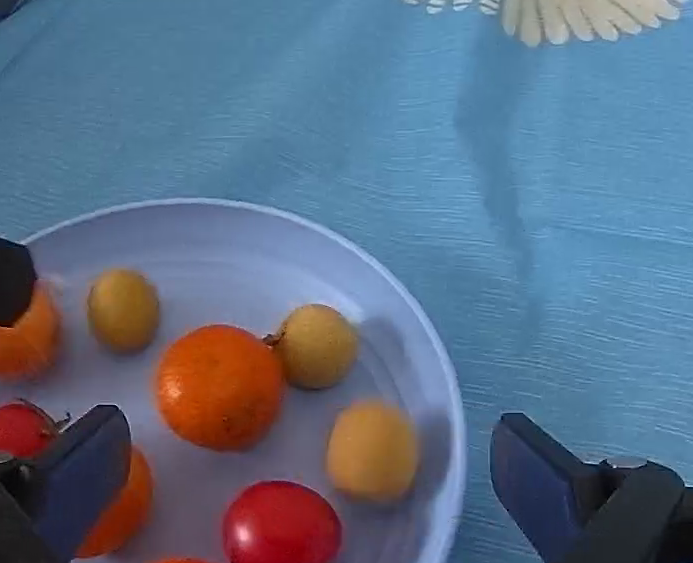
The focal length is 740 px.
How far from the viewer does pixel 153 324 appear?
0.246 metres

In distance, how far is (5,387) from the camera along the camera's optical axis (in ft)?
0.766

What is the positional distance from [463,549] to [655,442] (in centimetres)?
6.8

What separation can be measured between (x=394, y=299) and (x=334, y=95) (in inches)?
5.09

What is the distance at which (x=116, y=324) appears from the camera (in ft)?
0.784

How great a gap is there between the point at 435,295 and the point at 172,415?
0.099 m

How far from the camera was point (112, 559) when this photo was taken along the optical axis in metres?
0.196

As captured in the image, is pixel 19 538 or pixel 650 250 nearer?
pixel 19 538

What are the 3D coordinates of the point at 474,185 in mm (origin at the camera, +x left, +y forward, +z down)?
(-49, 284, -37)

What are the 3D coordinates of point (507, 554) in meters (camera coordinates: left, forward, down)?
(-0.045, 0.196, 0.076)

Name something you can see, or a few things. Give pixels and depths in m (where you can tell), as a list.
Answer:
- pale blue plate (419,346): 0.218 m
- plastic-wrapped orange (15,335)
- yellow fruit (373,449): 0.197 m

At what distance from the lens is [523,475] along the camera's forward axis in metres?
0.114

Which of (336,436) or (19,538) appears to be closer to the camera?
(19,538)

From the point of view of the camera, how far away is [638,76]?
12.49 inches

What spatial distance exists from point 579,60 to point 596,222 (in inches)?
3.93

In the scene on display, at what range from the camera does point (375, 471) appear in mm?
195

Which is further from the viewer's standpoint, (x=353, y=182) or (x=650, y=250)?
(x=353, y=182)

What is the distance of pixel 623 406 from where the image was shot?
0.222 metres
